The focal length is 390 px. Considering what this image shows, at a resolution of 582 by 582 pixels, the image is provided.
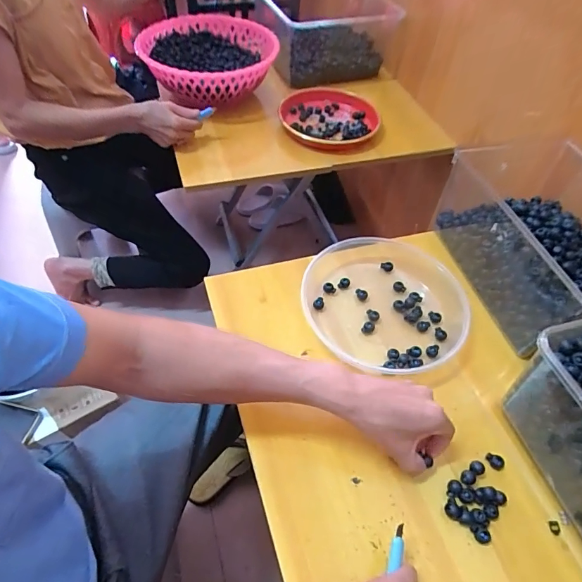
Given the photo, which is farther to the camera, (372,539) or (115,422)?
(115,422)

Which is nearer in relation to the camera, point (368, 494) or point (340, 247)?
point (368, 494)

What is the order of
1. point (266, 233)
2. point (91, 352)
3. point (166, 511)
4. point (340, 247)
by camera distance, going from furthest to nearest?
1. point (266, 233)
2. point (340, 247)
3. point (166, 511)
4. point (91, 352)

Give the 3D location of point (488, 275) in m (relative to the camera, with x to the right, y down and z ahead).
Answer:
(0.287, -0.021, 0.589)

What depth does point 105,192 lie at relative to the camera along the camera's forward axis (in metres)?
0.92

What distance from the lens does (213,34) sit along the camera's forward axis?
1.05 meters

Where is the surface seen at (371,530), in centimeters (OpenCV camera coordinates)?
(8.5, 25.4, 40.8)

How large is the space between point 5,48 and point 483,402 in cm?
91.7

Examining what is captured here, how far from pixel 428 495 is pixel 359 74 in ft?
3.45

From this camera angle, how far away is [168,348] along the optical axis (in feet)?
1.25

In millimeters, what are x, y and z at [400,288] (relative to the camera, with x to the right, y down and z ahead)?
(166, -3, 611)

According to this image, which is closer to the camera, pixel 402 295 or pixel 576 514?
pixel 576 514

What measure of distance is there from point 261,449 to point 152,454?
199mm

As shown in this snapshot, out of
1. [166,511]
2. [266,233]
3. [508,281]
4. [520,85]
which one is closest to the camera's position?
[166,511]

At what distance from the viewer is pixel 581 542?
418 mm

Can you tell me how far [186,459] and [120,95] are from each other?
0.84 m

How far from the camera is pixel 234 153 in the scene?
3.153 ft

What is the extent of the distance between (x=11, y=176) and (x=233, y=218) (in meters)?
0.97

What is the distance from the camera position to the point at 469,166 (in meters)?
0.66

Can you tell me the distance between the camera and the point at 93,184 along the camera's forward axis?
0.90 meters

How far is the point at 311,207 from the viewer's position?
137.9 cm

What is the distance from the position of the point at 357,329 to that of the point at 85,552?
41.6 centimetres

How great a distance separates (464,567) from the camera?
0.39 meters
